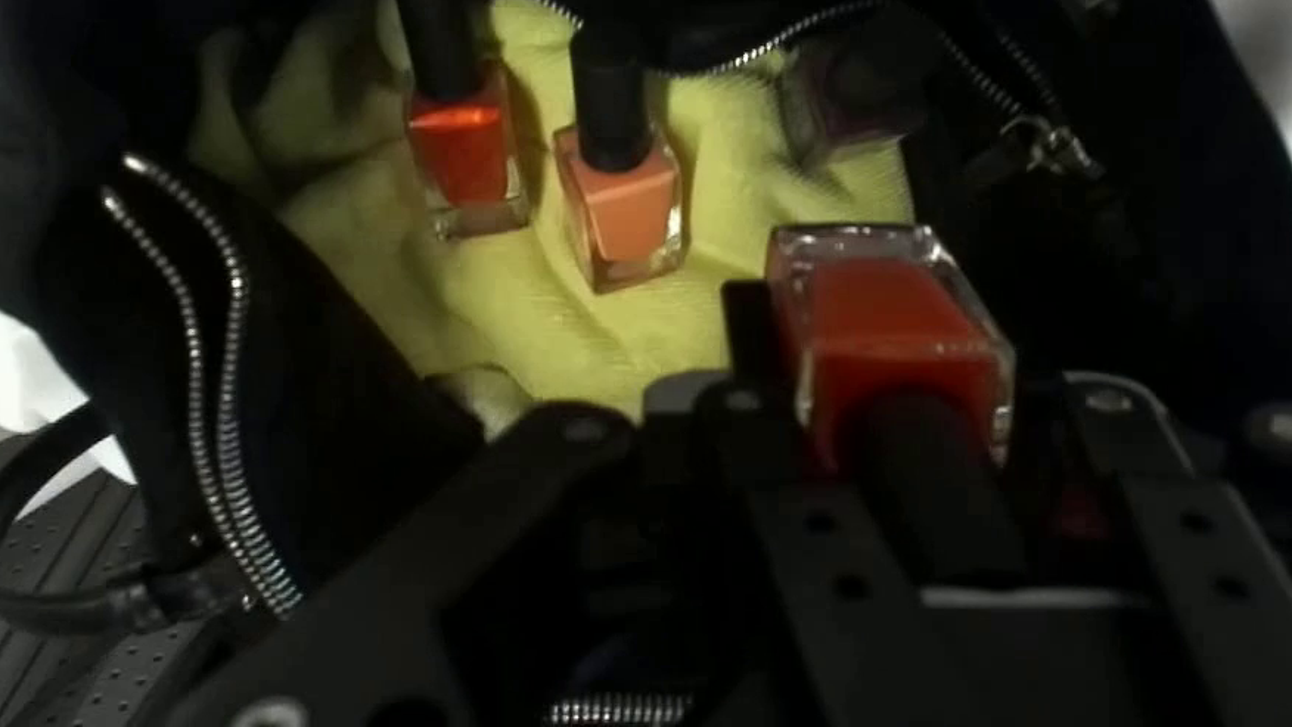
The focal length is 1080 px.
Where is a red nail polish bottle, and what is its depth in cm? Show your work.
Location: (460, 139)
Edges: (406, 109), (508, 92)
Size in the image = √((508 - 406)² + (109 - 92)²) = 103 px
True size ≈ 2.6 cm
Depth = focal length · true size / size in the image = 1080 · 2.6 / 103 = 27.3 cm
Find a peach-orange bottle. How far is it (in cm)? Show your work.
Location: (618, 168)
Edges: (556, 166), (668, 145)
Size in the image = √((668 - 556)² + (166 - 145)²) = 114 px
True size ≈ 2.8 cm
Depth = focal length · true size / size in the image = 1080 · 2.8 / 114 = 26.5 cm
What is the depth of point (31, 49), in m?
0.180
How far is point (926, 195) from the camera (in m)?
0.293
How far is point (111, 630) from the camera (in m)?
0.245
